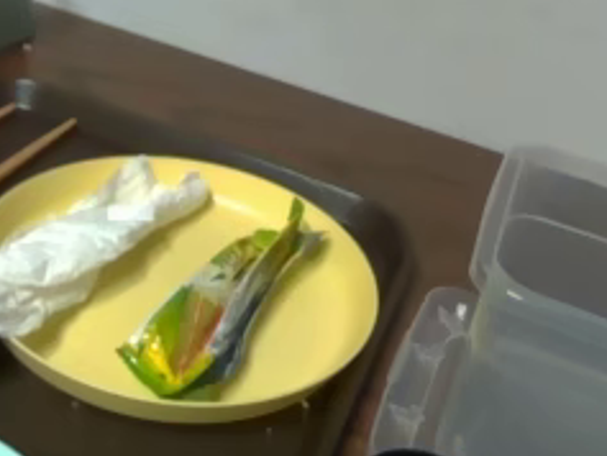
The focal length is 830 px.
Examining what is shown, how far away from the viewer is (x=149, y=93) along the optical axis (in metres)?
0.581

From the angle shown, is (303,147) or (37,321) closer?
(37,321)

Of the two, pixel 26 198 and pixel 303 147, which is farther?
pixel 303 147

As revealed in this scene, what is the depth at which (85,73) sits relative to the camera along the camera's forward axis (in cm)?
58.4

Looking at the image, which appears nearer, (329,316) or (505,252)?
(505,252)

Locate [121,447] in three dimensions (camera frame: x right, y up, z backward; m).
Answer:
(-0.068, -0.082, -0.314)

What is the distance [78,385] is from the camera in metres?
0.318

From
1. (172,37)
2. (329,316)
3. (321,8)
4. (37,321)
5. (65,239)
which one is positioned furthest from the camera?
(172,37)

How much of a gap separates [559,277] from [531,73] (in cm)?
23.8

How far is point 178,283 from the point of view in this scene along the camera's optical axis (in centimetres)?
39.9

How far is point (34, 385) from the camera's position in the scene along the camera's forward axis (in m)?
0.329

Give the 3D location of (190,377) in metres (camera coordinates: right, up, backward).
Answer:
(-0.044, -0.058, -0.329)

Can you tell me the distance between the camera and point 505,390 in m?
0.304

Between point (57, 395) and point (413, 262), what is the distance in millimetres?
205

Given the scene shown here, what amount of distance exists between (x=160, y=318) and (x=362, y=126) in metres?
0.291

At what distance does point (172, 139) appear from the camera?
51.1cm

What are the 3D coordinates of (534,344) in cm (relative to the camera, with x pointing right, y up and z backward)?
(7.9, -4.0, -28.8)

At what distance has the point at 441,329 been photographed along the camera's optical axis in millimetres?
409

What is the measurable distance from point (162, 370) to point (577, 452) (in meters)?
0.159

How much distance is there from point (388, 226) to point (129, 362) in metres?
0.189

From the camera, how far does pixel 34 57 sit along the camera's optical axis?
1.942 feet

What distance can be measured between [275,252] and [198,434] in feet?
0.345

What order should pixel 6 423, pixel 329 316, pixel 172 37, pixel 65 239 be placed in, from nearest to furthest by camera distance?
pixel 6 423, pixel 65 239, pixel 329 316, pixel 172 37
